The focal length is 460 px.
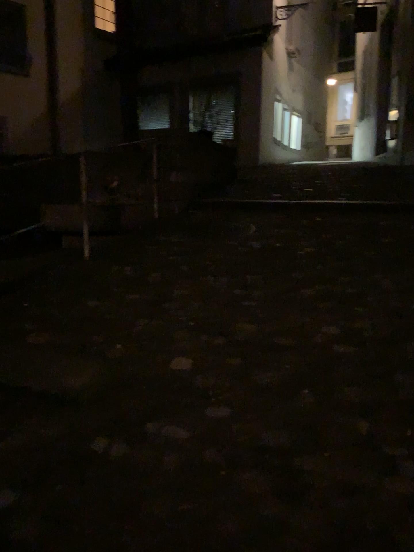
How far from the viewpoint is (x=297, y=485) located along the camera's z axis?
4.78 feet

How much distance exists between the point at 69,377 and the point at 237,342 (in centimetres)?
81

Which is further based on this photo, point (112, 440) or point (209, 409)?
point (209, 409)

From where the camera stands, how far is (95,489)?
1.44m

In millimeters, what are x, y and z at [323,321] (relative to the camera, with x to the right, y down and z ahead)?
(633, 277, 2469)

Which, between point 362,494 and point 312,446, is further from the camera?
point 312,446

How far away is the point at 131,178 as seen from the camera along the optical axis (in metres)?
4.95

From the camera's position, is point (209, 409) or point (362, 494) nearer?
point (362, 494)

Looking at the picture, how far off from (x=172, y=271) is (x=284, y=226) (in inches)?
57.1

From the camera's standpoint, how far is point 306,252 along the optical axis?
3498 millimetres

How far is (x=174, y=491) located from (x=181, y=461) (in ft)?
0.45

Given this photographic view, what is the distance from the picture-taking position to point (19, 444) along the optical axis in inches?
65.3

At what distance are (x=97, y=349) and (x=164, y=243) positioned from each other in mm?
1669

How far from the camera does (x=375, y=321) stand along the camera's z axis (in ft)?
8.09

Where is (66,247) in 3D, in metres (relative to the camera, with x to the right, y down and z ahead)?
(-1.25, -0.20, 4.11)

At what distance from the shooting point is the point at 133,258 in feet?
11.2

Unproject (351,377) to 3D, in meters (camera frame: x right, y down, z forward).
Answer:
(0.63, 0.47, 2.00)

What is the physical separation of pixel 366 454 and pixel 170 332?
1129 millimetres

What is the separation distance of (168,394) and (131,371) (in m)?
0.25

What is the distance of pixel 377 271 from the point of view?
3113 mm

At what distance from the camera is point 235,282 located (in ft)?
9.70

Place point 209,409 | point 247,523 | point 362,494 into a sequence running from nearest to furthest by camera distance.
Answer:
point 247,523, point 362,494, point 209,409

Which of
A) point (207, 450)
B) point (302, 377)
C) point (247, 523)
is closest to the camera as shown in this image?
point (247, 523)
